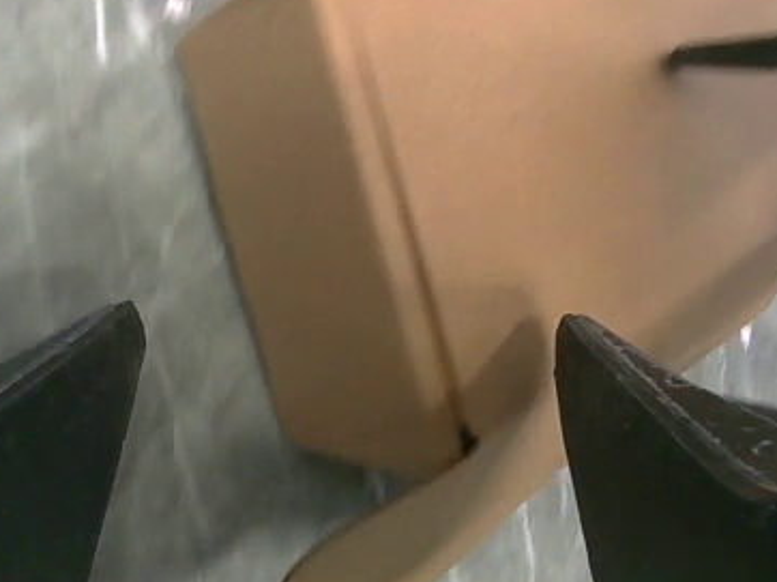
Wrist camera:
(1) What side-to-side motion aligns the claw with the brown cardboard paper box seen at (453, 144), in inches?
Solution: Roughly 0.8in to the right for the brown cardboard paper box seen at (453, 144).
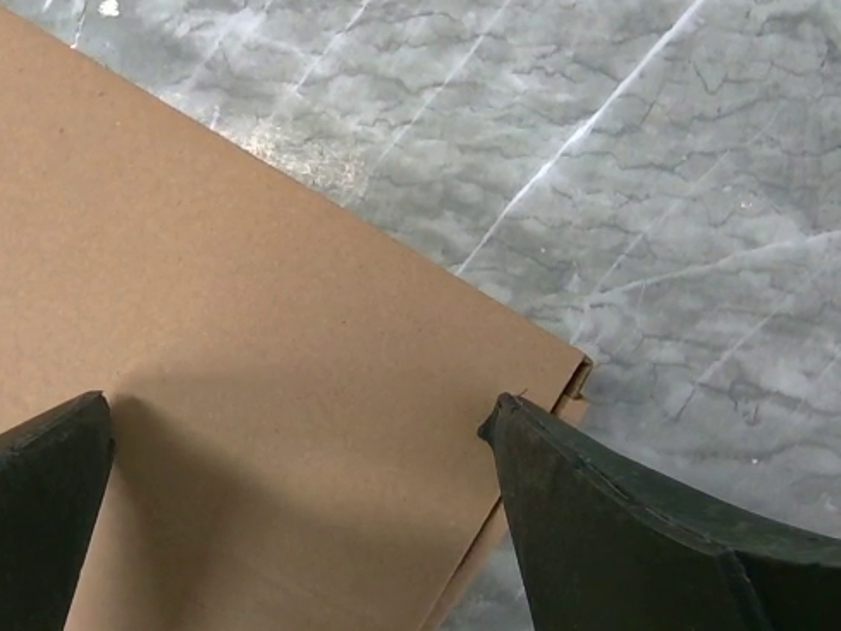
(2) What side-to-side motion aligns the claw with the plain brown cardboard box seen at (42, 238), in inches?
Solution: Roughly 2.4in to the left for the plain brown cardboard box seen at (42, 238).
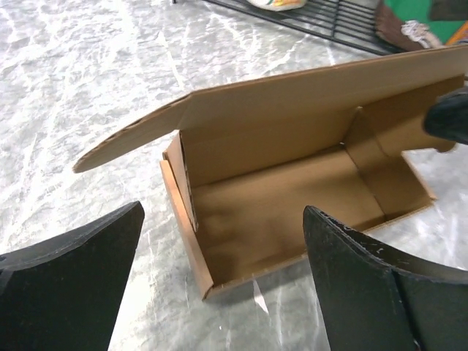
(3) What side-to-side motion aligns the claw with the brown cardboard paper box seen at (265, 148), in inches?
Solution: Roughly 1.2in to the right for the brown cardboard paper box seen at (265, 148).
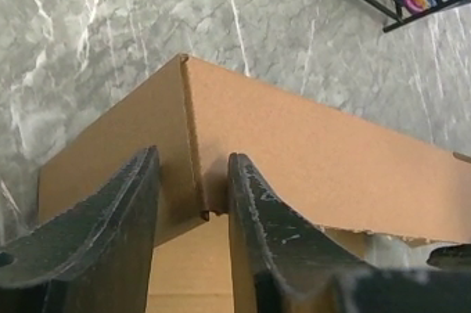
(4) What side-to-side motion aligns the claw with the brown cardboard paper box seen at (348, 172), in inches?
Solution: Roughly 2.1in to the right for the brown cardboard paper box seen at (348, 172).
